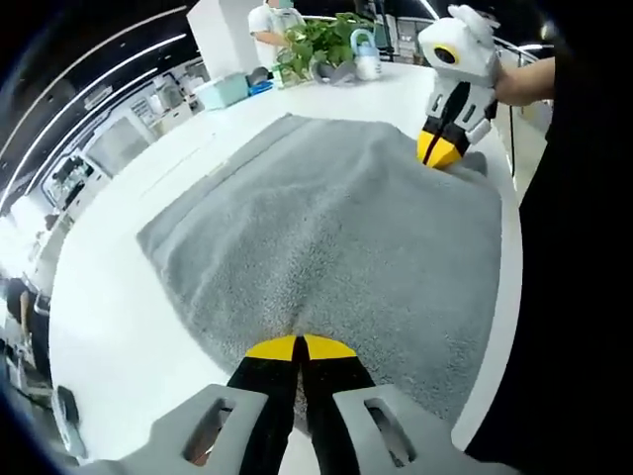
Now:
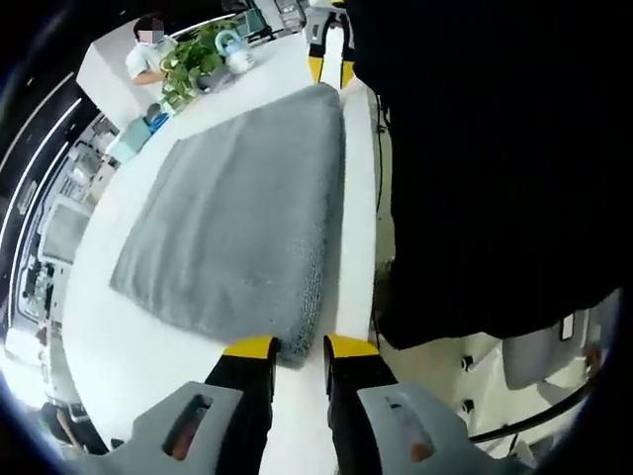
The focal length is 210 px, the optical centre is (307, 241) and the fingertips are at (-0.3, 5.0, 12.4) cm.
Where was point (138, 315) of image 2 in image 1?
[158, 296]
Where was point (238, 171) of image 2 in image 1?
[368, 193]
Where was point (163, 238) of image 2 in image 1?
[238, 228]
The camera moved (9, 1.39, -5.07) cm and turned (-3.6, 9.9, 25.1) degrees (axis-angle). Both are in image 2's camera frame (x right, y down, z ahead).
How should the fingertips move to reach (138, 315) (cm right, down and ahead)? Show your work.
Same point in image 1: (158, 296)
Lens distortion: noticeable, but triangulation still works here
Corrected for the turn = (158, 296) rotated by (3.6, -9.9, -25.1) degrees = (143, 361)
Parallax in y = 361 − 315 = 46 px
Pixels from centre = 361 − 241 = 120 px
Depth = (focal length × move down − pixels from centre × move ahead) ÷ parallax = (210 × 1.39 − 120 × (-5.07)) ÷ 46 = (291.9 − (-608.4)) ÷ 46 = 900.3 ÷ 46 = 19.6 cm
Right of the camera ≈ -22.2 cm
Down from the camera ≈ 9.8 cm
From the fingertips = (right, down, depth) − fingertips = (-22.2, 9.8, 19.6) − (-0.3, 5.0, 12.4) = (-21.9, 4.8, 7.2) cm
Between the fingers? no
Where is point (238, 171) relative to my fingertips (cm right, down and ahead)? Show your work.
Same point in image 1: (368, 193)
Lens distortion: too large to triangulate
Estimated depth ≈ 22.9 cm
Right of the camera ≈ -8.1 cm
Down from the camera ≈ -8.2 cm
From the fingertips = (right, down, depth) − fingertips = (-8.1, -8.2, 22.9) − (-0.3, 5.0, 12.4) = (-7.8, -13.2, 10.5) cm
Between the fingers? no
